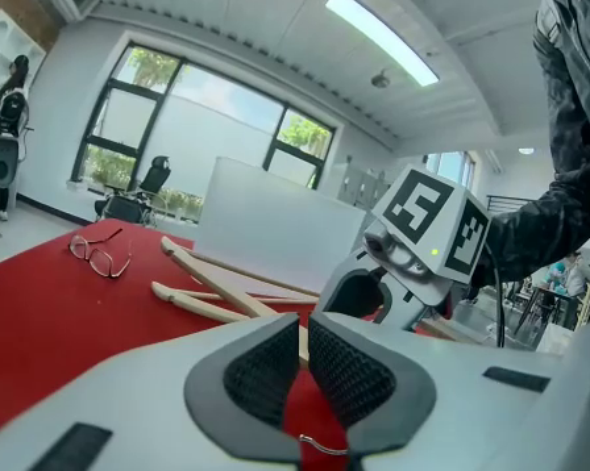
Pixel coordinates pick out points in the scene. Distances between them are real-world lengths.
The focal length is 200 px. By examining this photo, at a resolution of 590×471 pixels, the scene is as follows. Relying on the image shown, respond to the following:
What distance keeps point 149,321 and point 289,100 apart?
10.899 ft

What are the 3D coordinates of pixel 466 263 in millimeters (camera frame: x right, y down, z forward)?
(133, 26, 126)

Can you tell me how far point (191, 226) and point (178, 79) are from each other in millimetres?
2153

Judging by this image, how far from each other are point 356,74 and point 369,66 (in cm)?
25.0

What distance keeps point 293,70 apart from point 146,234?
9.823 ft

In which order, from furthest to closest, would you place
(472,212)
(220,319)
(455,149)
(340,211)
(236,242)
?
(455,149) > (340,211) > (236,242) > (220,319) > (472,212)

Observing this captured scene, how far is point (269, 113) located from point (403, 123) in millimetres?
2220

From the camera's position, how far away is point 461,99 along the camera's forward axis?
1.635 metres

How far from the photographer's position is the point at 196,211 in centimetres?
277.8

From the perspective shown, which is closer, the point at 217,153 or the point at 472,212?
the point at 472,212

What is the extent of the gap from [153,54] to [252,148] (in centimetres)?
214.9

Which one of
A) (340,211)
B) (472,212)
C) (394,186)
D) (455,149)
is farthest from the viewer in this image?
(455,149)

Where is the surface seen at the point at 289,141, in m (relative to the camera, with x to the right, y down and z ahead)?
(-0.107, -1.514, 2.990)

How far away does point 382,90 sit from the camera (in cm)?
213.5

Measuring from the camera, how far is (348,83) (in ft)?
7.402

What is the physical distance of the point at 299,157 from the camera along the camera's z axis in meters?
3.128

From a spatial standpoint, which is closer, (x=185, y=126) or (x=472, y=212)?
(x=472, y=212)

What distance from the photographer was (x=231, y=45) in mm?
1917

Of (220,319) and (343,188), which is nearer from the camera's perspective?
(220,319)

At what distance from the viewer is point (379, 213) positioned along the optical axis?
0.176 meters

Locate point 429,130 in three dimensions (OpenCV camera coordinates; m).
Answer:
(2.227, -1.687, 2.595)

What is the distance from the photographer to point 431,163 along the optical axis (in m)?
4.344

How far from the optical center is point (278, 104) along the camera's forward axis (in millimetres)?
2761
